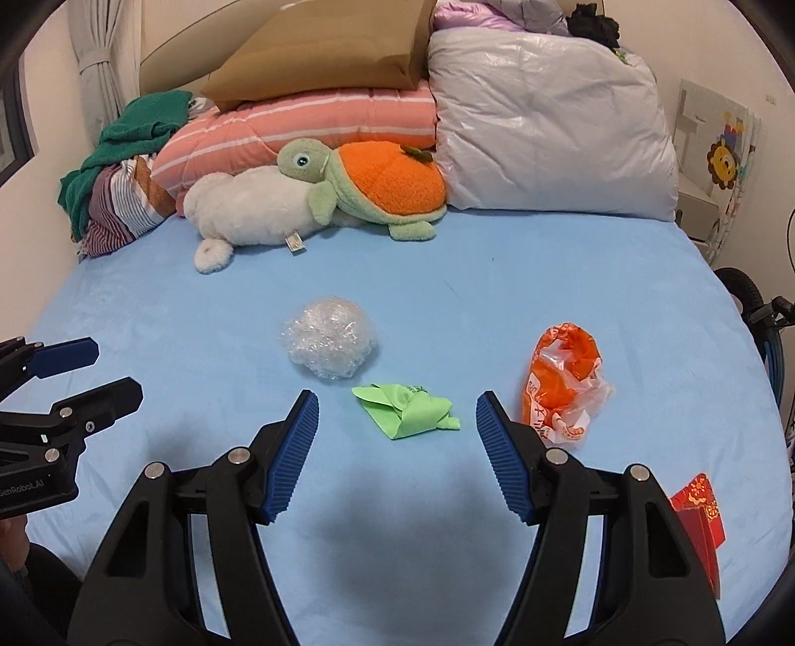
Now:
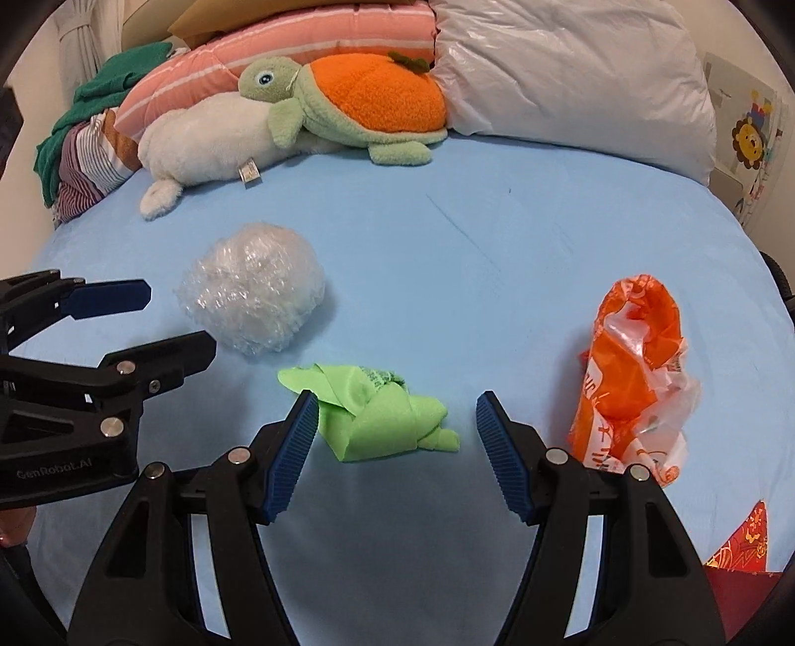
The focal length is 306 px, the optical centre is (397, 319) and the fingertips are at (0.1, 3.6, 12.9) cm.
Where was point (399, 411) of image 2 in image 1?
[426, 406]
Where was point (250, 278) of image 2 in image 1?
[336, 334]
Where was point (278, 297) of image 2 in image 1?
[352, 345]
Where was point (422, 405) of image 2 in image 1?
[439, 402]
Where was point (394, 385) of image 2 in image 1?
[422, 392]
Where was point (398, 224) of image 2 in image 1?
[416, 291]
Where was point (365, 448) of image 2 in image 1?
[408, 428]
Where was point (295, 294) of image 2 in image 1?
[361, 343]
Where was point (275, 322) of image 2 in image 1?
[348, 359]
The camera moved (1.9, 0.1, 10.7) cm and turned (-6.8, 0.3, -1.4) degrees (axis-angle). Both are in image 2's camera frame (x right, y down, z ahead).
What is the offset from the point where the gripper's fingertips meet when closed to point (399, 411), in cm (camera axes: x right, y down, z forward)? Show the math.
Same point in image 1: (426, 406)
Lens distortion: small
With the camera's turn undone = (426, 406) rotated by (6.8, -0.3, 1.4) degrees = (422, 368)
Shift in y = 368 − 411 = -43 px
Pixels from centre = 368 − 319 = 49 px
Depth = (focal length × move down − pixels from centre × move ahead) / shift = (306 × 0.1 − 49 × 10.7) / (-43) = (30.6 − 524.3) / (-43) = -493.7 / (-43) = 11.5 cm
Right of the camera = (x − centre x) × depth / focal length = (399 − 397) × 11.5 / 306 = 0.1 cm
Down from the camera = (y − centre y) × depth / focal length = (411 − 319) × 11.5 / 306 = 3.5 cm
From the fingertips = (right, down, depth) − fingertips = (0.1, 3.5, 11.5) − (0.1, 3.6, 12.9) = (0.0, -0.1, -1.4) cm
Between the fingers? yes
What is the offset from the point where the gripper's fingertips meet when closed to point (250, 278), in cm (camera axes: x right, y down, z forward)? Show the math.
Same point in image 1: (336, 334)
Lens distortion: too large to triangulate
Depth by eye ≈ 13.2 cm
Right of the camera ≈ -6.9 cm
Down from the camera ≈ -1.9 cm
From the fingertips = (right, down, depth) − fingertips = (-6.9, -1.9, 13.2) − (0.1, 3.6, 12.9) = (-7.0, -5.5, 0.3) cm
Between the fingers? no
